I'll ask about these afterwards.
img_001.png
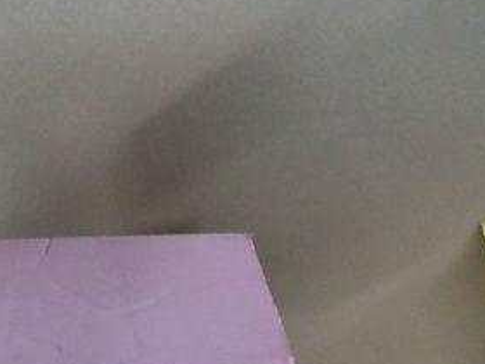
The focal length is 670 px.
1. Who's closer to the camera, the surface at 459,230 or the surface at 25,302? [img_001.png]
The surface at 25,302
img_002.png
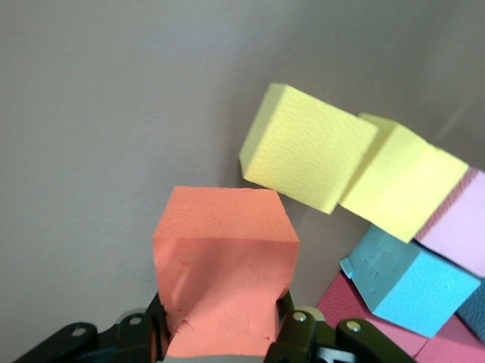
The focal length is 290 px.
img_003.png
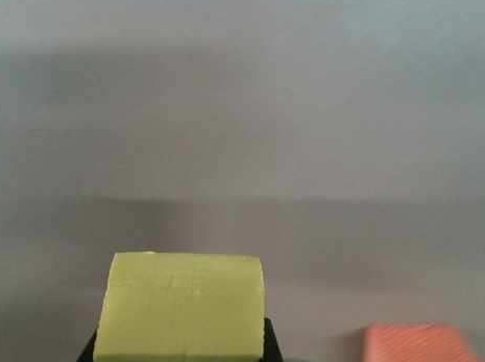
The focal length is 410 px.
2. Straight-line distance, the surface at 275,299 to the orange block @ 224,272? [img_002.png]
Approx. 0.026 meters
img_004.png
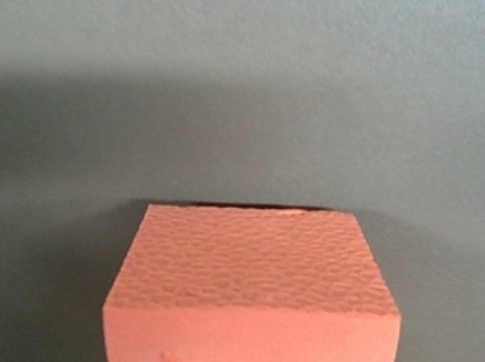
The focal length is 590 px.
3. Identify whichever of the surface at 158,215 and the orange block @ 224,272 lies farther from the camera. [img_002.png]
The surface at 158,215
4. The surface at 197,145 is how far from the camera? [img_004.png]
Approx. 0.181 meters
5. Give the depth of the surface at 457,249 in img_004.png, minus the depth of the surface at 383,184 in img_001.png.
-0.028 meters
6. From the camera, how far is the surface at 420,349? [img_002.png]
Approx. 0.231 meters
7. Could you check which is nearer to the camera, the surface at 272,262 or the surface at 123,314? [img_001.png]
The surface at 123,314
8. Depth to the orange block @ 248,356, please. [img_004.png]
Approx. 0.115 meters
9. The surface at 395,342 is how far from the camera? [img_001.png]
Approx. 0.232 meters
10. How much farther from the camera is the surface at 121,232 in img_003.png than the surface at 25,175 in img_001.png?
0.082 meters
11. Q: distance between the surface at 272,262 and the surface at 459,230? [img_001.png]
Approx. 0.060 meters
